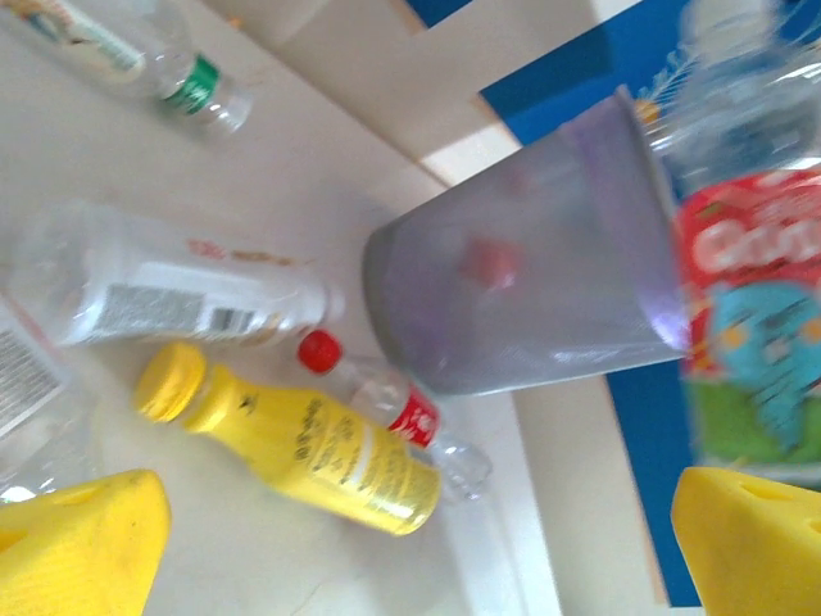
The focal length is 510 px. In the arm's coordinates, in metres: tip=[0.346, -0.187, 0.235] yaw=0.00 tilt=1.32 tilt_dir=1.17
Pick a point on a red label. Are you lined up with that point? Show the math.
Red label: at (417, 424)
Where the gripper would land if lowered straight down: left of the picture
Offset right in the picture ≈ 0.234 m
Offset up in the picture ≈ 0.142 m
Picture right, in the arm's axes = (cos(yaw), sin(yaw)) = (cos(0.00), sin(0.00)) = (1.000, 0.000)
Picture up, in the arm's axes = (-sin(yaw), cos(yaw)) = (0.000, 1.000)
Move = offset right × picture right + offset up × picture up = 0.234 × (1.000, 0.000) + 0.142 × (0.000, 1.000) = (0.234, 0.142) m
New position = tip + move = (0.346, -0.187) + (0.234, 0.142) = (0.580, -0.045) m
Distance to move = √(0.234² + 0.142²) = 0.274 m
Lined up (within 0.02 m)? 0.274 ≥ 0.02, so no
